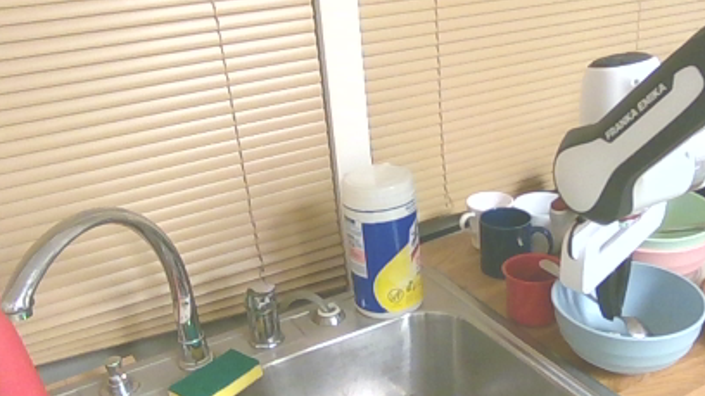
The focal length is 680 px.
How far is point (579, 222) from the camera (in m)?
0.760
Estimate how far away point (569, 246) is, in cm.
76.4
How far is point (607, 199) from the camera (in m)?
0.632
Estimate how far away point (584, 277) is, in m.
0.775
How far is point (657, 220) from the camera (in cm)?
87.0
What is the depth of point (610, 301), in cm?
86.5
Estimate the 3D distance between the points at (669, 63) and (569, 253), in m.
0.286
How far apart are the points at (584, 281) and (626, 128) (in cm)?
24.3
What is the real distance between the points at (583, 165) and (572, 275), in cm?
18.8
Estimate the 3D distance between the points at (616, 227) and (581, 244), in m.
0.059
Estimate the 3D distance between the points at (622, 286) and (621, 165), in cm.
32.4
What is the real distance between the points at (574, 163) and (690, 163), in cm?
11.0
